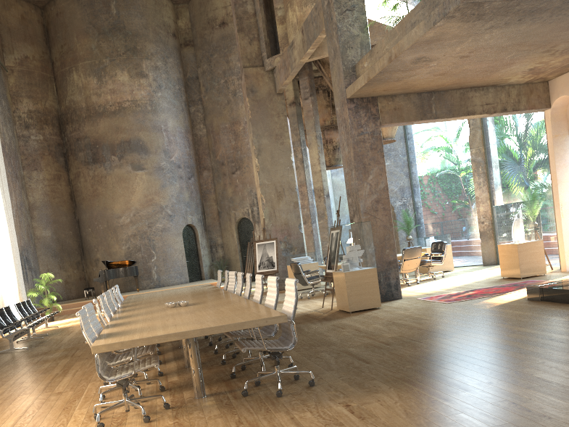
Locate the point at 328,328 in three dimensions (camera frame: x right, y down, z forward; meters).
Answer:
(0.66, 1.73, 9.44)

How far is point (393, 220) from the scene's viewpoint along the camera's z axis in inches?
754

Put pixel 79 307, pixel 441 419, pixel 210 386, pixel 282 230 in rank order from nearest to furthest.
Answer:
1. pixel 441 419
2. pixel 210 386
3. pixel 282 230
4. pixel 79 307

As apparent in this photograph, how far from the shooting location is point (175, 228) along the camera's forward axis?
24844 mm

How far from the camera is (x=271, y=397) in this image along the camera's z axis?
560cm

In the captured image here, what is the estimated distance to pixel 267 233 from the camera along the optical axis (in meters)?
18.7

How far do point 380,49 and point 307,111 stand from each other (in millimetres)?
7551

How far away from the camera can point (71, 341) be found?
12.7m

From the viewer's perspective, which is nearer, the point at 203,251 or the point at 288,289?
the point at 288,289

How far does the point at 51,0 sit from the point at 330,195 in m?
13.0

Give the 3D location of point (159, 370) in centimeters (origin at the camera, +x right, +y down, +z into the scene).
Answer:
(-148, 185, 741)

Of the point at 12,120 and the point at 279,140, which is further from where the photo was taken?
the point at 12,120

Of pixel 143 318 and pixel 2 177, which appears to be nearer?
pixel 143 318

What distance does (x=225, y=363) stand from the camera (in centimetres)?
761

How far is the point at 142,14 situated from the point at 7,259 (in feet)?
38.0

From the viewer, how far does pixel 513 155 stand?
3472 cm

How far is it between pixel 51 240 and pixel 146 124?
5604mm

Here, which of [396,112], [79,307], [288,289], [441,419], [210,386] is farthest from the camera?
[79,307]

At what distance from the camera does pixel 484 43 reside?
31.4 feet

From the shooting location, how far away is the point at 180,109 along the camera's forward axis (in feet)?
85.4

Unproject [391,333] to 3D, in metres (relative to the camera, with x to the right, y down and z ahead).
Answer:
(1.39, 1.57, 8.18)

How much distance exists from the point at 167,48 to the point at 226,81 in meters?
2.57

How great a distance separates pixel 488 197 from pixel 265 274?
20.8 feet
